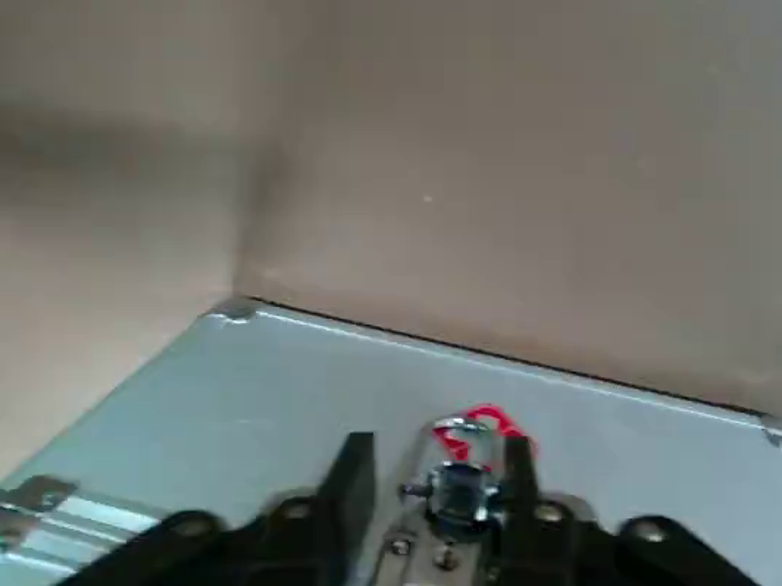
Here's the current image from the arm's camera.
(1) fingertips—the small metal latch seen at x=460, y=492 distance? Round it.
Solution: 1 cm
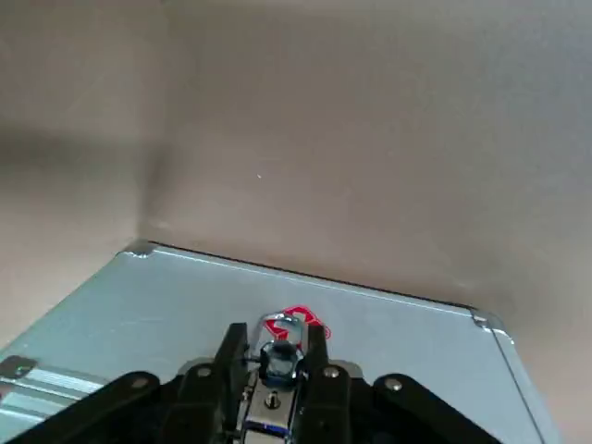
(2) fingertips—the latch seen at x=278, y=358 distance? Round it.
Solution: 2 cm
